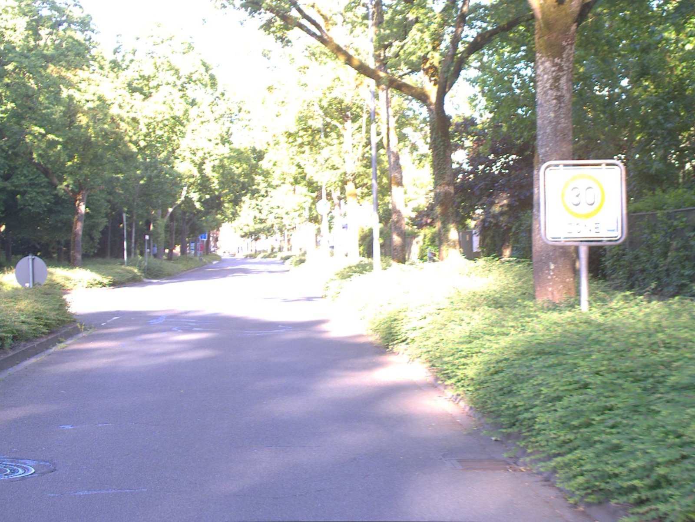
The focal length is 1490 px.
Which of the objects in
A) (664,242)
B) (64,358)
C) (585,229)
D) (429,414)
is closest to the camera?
(585,229)

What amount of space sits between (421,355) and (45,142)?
43263 millimetres

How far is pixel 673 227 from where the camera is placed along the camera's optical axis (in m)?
27.9

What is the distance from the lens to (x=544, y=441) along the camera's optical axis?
1042cm

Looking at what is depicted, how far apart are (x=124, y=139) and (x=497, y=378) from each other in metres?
49.9

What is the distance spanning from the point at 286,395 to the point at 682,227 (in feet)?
43.5

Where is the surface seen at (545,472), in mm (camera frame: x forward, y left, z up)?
(9917, -1319, -1396)

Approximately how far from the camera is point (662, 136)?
32.3 m

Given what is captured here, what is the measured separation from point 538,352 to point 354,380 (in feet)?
20.5

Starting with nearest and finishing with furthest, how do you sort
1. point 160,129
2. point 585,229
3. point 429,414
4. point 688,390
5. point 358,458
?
point 688,390
point 358,458
point 585,229
point 429,414
point 160,129

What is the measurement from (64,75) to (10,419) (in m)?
48.2

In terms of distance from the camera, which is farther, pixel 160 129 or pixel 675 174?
pixel 160 129

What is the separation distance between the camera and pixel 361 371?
1855 cm

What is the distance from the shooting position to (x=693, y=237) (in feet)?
86.7

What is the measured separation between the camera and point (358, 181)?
57.8m

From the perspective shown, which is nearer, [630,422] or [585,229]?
[630,422]

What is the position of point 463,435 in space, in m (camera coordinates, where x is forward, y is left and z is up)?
(12.14, -0.95, -1.41)

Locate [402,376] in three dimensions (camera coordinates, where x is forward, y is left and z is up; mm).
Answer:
(17824, -655, -1367)

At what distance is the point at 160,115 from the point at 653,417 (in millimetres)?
55668

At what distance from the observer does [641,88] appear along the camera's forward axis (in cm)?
3383

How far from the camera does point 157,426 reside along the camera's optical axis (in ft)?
41.3

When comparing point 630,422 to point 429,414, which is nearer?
point 630,422

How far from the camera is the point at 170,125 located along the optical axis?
208 ft
